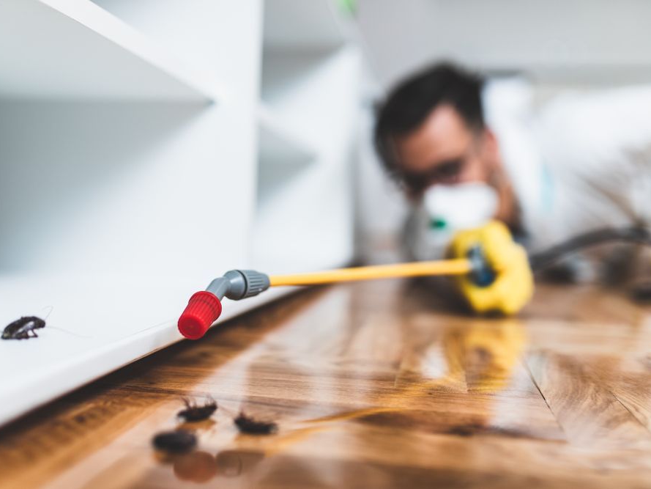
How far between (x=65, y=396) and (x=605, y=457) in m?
0.40

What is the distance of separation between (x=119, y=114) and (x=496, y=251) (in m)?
0.68

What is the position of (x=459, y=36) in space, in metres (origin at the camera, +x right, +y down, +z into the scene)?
(0.76, -1.18, 3.02)

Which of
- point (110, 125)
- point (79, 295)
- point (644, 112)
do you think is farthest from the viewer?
point (644, 112)

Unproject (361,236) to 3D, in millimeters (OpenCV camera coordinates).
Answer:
(206, -46, 3050)

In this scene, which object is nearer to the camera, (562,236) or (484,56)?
(562,236)

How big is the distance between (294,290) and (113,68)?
0.56m

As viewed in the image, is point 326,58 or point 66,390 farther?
point 326,58

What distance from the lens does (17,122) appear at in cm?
85

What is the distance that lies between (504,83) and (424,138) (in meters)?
1.82

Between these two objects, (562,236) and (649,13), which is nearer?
(562,236)

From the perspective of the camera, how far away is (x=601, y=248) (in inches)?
62.3

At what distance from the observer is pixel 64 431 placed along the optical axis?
0.36 metres

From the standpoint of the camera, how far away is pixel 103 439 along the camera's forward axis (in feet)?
1.15

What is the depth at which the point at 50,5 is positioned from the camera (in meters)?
0.44

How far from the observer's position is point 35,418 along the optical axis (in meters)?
0.38

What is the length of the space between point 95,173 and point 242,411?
576 mm

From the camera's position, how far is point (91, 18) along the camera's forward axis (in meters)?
0.49

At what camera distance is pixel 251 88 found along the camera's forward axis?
0.82 m

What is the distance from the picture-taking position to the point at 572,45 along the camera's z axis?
2960 mm

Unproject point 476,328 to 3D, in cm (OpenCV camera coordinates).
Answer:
(24, 13, 84)

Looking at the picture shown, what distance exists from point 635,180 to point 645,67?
1.94m

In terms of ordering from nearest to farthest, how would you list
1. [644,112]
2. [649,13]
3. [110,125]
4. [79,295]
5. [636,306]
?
[79,295] → [110,125] → [636,306] → [644,112] → [649,13]
